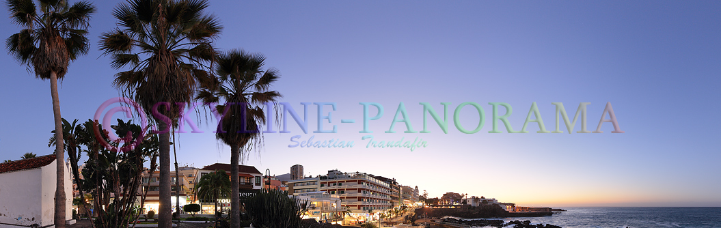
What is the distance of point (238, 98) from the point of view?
60.2 feet

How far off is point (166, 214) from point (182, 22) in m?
6.41

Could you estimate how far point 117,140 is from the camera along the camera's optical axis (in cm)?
1747

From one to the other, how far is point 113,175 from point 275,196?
7.49 m

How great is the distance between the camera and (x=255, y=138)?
18.6 m

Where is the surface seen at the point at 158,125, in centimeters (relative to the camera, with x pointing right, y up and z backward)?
(-668, -41, -1392)

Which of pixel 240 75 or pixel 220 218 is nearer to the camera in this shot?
pixel 240 75

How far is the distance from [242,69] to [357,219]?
1678 inches

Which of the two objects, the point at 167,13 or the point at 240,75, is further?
the point at 240,75

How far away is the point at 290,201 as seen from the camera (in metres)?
21.5

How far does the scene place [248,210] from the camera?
905 inches

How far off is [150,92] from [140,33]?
7.52 ft

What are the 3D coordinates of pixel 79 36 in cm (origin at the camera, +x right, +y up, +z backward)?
(-1079, 296, -1628)

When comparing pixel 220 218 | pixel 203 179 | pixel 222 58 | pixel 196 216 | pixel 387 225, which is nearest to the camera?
pixel 222 58

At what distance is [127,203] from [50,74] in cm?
565

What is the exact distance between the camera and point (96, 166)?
55.2 ft

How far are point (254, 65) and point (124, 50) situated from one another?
5425 mm

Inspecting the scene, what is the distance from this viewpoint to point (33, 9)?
15.4m

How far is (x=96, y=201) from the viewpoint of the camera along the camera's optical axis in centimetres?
1670

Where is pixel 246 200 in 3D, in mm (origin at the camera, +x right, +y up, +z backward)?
(-6489, -4925, -23852)

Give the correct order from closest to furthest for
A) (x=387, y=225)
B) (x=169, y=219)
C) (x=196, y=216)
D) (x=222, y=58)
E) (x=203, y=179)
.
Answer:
(x=169, y=219)
(x=222, y=58)
(x=196, y=216)
(x=203, y=179)
(x=387, y=225)

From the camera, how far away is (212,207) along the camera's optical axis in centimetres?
5071

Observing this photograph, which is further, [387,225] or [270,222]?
[387,225]
